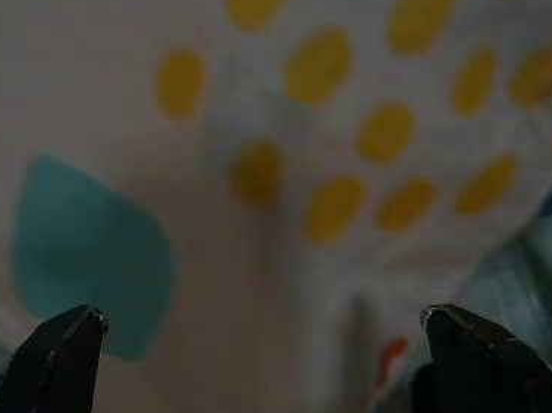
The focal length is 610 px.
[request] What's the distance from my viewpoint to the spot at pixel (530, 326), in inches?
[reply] 25.4 in.
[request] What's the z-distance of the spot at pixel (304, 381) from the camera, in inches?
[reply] The camera is 6.1 in from the spot at pixel (304, 381).
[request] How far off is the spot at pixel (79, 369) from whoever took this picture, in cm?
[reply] Around 9.5 cm.
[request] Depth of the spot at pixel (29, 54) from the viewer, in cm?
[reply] It's about 13.7 cm away.
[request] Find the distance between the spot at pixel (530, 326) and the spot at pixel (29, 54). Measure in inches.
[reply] Roughly 24.4 in.
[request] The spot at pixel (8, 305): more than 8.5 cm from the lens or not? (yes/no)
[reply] yes
